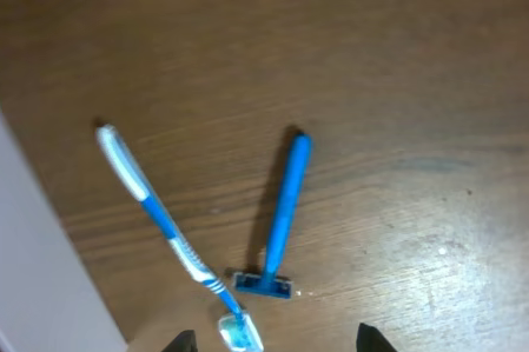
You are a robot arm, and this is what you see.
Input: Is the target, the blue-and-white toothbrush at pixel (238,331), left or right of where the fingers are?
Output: Pretty sure it's left.
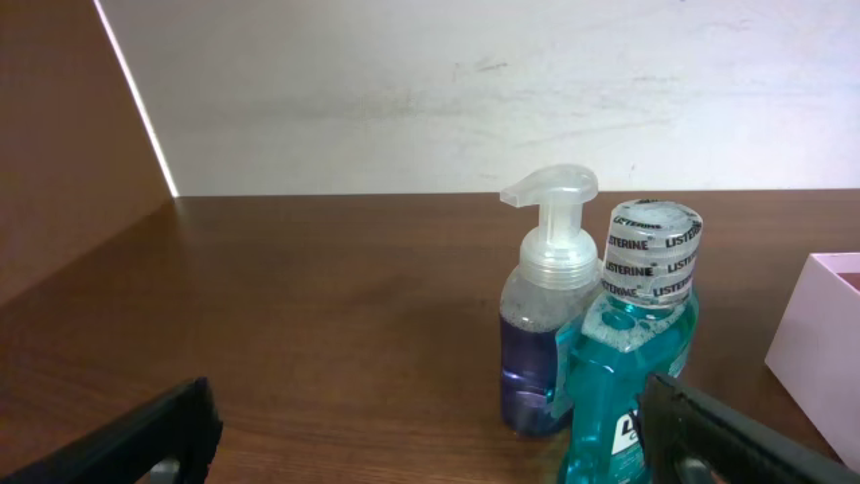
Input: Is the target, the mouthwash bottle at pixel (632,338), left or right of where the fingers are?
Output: Pretty sure it's right.
